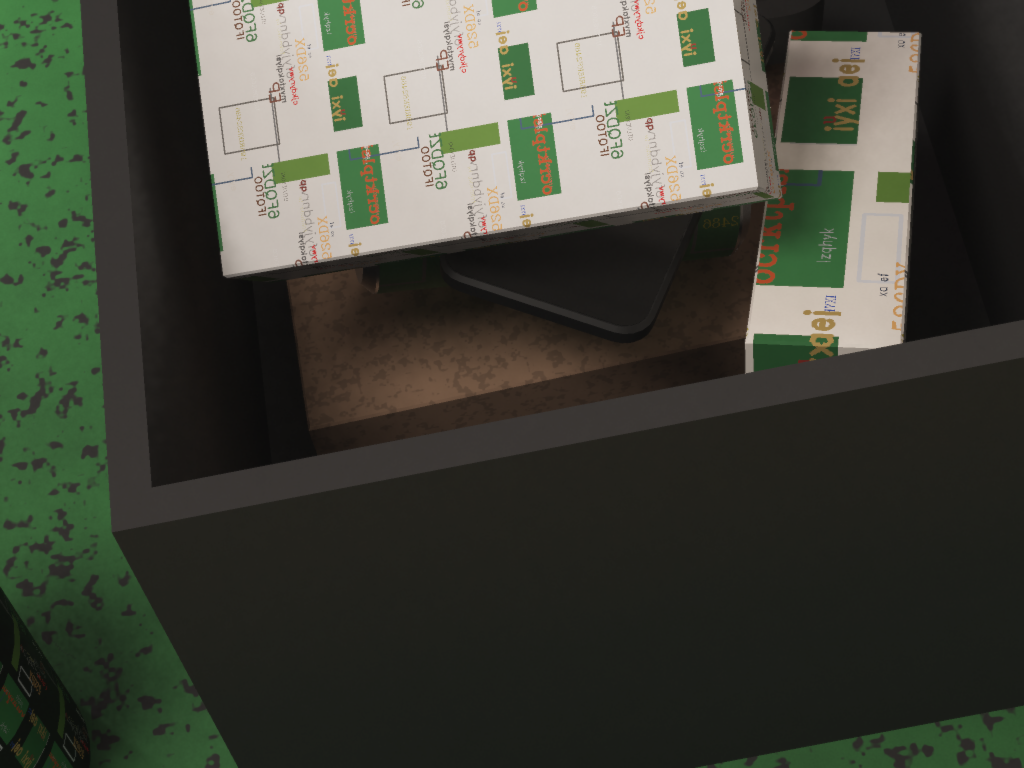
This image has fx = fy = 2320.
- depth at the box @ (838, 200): 74.4 cm
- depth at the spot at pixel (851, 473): 64.7 cm
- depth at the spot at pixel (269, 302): 92.2 cm
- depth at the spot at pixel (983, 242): 85.8 cm
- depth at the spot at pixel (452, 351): 81.6 cm
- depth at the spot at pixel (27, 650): 75.8 cm
